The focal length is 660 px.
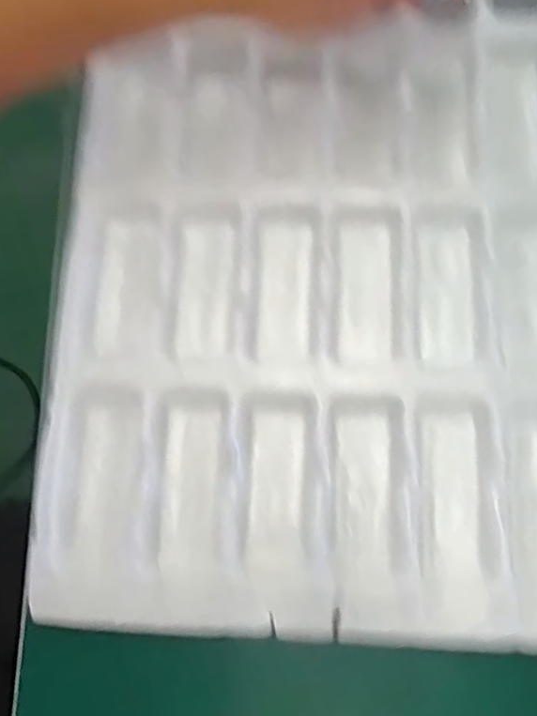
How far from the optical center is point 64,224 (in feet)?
1.260

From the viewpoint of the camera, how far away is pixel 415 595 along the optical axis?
29.8cm

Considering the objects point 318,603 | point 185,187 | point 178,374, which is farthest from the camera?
point 185,187

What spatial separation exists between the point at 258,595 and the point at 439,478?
10.7 cm

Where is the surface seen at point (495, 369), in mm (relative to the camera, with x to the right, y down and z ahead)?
(120, 7, 339)

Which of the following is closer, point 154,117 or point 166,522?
point 166,522

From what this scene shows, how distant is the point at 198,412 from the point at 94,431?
5.6 cm

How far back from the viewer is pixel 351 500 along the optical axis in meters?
0.326

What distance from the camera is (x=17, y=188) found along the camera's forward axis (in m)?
1.387

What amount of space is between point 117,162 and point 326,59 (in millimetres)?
135

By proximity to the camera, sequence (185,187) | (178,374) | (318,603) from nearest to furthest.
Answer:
1. (318,603)
2. (178,374)
3. (185,187)

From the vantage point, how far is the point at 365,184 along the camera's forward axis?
36.4 centimetres

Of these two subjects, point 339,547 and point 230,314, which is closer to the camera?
point 339,547

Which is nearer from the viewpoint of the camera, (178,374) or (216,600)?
(216,600)

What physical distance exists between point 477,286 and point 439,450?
94mm

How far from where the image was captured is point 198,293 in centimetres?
36.4

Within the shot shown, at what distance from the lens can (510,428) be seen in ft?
1.087

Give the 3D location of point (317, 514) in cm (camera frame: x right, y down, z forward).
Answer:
(2.6, 8.1, 32.6)

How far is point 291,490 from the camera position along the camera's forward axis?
1.104ft

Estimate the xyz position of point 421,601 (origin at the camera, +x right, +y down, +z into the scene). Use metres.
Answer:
(0.073, 0.115, 0.297)

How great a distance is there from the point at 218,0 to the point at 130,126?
9.1cm

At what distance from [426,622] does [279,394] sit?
5.22 inches

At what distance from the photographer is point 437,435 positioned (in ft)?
1.090
